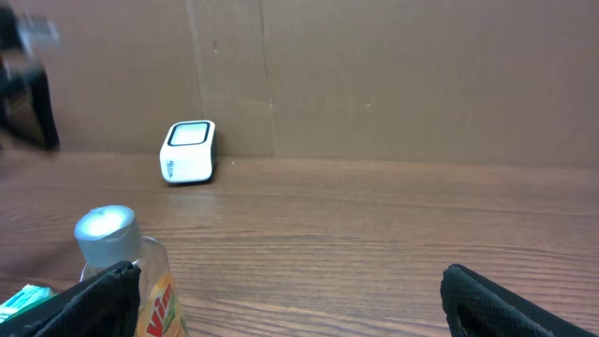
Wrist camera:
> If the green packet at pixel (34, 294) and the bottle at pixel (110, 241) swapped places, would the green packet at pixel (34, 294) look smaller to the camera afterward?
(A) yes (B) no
B
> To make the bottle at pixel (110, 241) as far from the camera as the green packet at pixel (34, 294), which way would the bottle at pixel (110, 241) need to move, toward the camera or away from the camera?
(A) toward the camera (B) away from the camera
B
